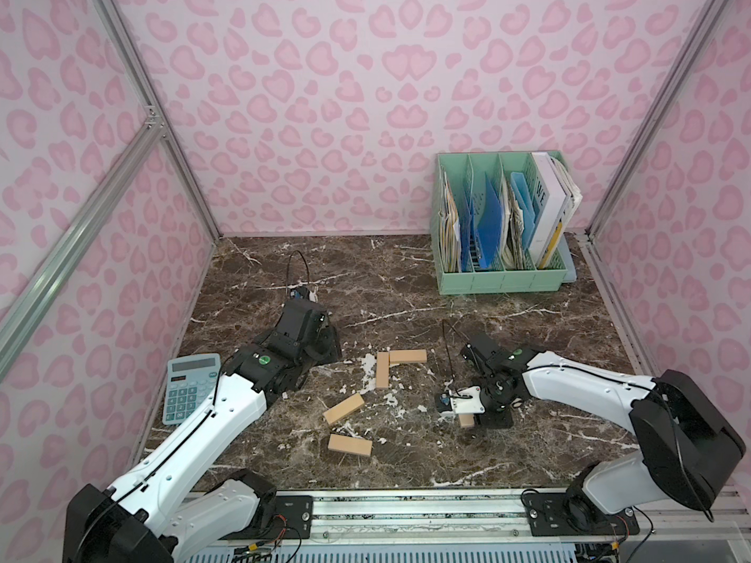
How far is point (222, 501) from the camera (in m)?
0.578
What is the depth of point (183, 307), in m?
1.113
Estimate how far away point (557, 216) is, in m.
0.985
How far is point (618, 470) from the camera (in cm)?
57.0
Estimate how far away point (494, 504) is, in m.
0.770
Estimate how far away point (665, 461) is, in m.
0.445
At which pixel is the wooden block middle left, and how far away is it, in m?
(339, 411), 0.879 m
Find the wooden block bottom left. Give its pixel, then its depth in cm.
(348, 443), 83.0 cm
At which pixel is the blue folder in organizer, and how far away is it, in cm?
(490, 257), 111.2 cm
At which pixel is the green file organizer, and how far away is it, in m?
(498, 221), 0.987 m
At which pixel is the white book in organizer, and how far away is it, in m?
(545, 241), 1.060 m
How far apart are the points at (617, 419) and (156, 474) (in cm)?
54.9
